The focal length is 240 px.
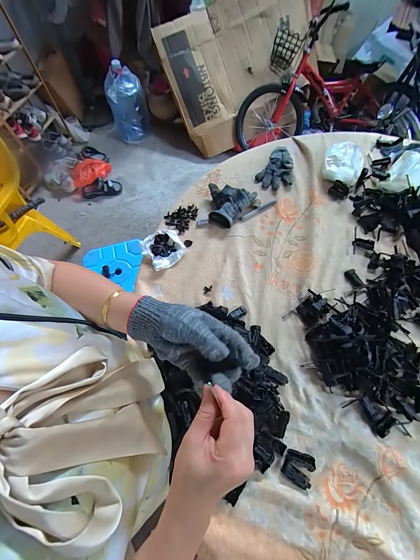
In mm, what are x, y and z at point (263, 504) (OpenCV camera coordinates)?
(91, 379, 404)

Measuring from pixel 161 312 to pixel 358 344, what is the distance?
1.347 ft

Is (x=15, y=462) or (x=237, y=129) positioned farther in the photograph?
(x=237, y=129)

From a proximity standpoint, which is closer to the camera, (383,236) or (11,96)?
(383,236)

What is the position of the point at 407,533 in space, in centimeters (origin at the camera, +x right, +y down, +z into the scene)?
(31.5, 40.5, 38.3)

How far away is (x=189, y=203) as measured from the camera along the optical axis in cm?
68.9

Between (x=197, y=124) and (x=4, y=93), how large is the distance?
4.473ft

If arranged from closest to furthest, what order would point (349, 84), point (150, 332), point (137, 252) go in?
point (150, 332), point (137, 252), point (349, 84)

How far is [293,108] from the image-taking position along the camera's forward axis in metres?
1.875

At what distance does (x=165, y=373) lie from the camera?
1.480 feet

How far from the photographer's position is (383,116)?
1.459 m

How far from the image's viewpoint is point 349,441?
0.426 meters

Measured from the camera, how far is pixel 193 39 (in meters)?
1.922

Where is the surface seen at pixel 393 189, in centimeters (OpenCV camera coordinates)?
(50.1, -24.7, 65.4)

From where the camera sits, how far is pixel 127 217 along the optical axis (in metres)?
1.783

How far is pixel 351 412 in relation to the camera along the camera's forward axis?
1.497ft

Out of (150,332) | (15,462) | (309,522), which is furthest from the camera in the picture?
(309,522)

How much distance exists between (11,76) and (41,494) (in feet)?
8.627

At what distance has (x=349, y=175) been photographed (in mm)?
671

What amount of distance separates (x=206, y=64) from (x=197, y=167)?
769 millimetres

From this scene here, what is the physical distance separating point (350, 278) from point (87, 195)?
75.99 inches

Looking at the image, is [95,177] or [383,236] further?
[95,177]

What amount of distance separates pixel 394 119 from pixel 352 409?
5.960 feet
